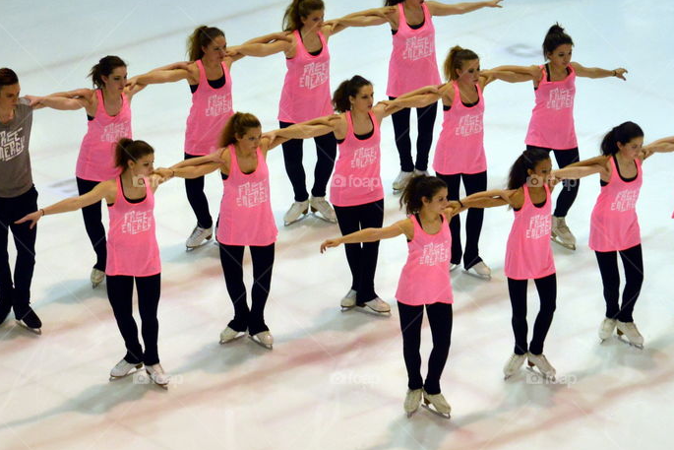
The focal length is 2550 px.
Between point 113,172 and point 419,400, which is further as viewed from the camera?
point 113,172

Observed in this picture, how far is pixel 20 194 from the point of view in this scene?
16.1 meters

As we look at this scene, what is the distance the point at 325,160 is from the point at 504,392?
504 cm

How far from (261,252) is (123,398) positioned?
133 centimetres

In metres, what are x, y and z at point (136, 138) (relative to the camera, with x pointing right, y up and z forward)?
(-1.78, 0.77, 22.56)

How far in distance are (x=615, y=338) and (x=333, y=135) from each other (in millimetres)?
4317

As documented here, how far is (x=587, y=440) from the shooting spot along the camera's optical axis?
14.1 m

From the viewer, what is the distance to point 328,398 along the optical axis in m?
15.0

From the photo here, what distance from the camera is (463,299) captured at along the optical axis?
1730 cm

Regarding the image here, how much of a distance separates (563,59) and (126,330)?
4335mm

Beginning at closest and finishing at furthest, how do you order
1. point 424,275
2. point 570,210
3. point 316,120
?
point 424,275
point 316,120
point 570,210

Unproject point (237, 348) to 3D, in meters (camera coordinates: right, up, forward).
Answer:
(-0.63, -0.78, 16.18)

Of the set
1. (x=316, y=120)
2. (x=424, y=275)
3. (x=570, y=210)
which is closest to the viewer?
(x=424, y=275)

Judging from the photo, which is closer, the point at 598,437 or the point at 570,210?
the point at 598,437

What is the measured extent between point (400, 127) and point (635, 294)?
510 cm

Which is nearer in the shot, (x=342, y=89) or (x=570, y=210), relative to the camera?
(x=342, y=89)

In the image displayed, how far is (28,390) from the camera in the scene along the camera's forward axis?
1527 centimetres

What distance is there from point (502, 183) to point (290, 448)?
6829 mm

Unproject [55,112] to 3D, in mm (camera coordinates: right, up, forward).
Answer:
(-2625, 1046, 23772)

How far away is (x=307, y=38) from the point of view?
743 inches

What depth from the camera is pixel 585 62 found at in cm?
2507

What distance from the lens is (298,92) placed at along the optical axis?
19.1 meters

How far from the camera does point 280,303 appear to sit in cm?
1730
